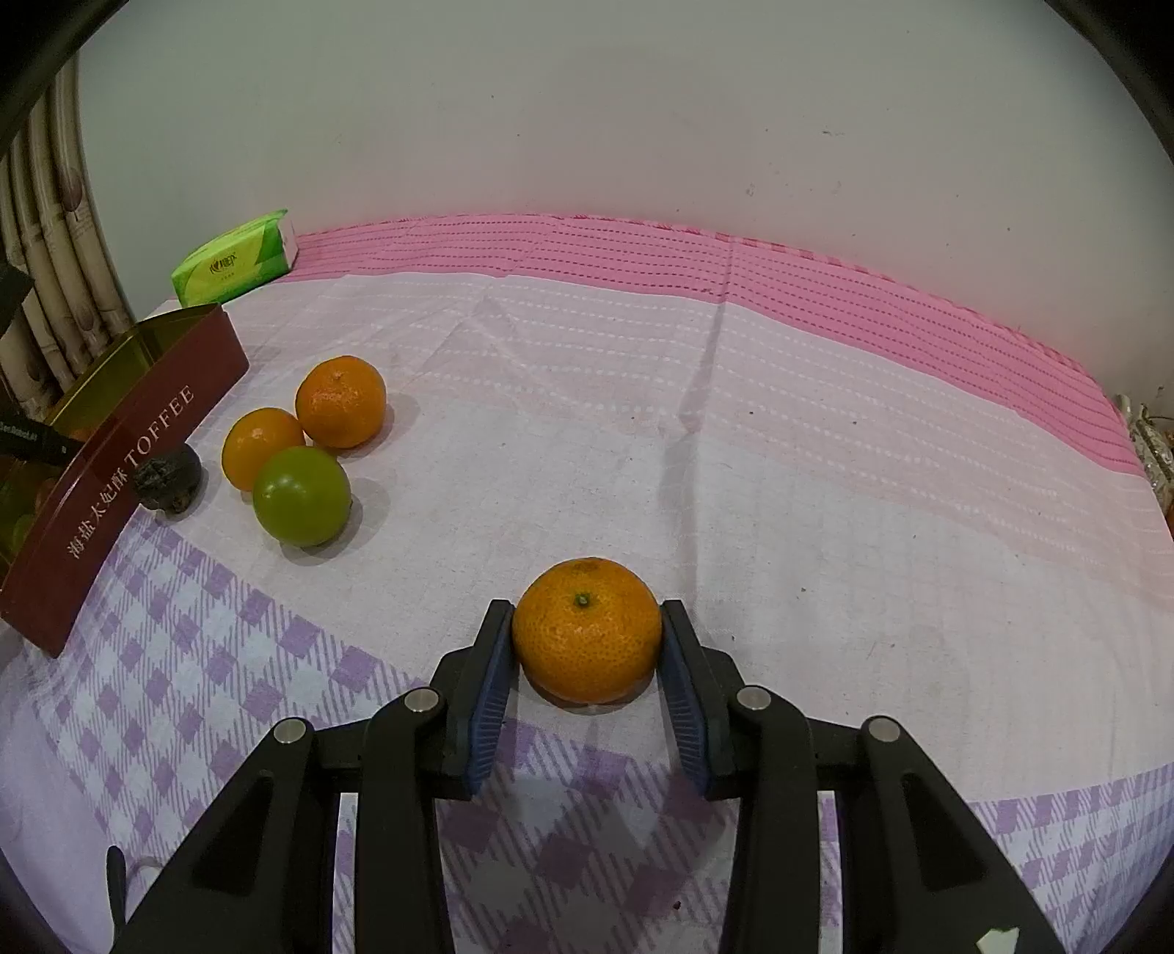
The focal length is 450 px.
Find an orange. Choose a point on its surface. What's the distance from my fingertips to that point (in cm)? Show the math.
Where the fingertips would meet: pixel (587, 625), depth ≈ 12.9 cm
Orange: pixel (588, 617), depth ≈ 10.1 cm
Ahead = object depth - fingertip depth = 10.1 - 12.9 = -2.8 cm
Right of the fingertips ≈ 0.0 cm
Down from the fingertips ≈ -1.0 cm
Total distance = √(ahead² + right² + down²) = √((-2.8)² + 0.0² + (-1.0)²) = 3.0 cm
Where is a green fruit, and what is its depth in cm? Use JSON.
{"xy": [303, 488], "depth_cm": 12.5}
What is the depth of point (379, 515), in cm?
15.3
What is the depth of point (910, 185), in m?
0.233
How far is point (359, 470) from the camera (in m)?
0.167
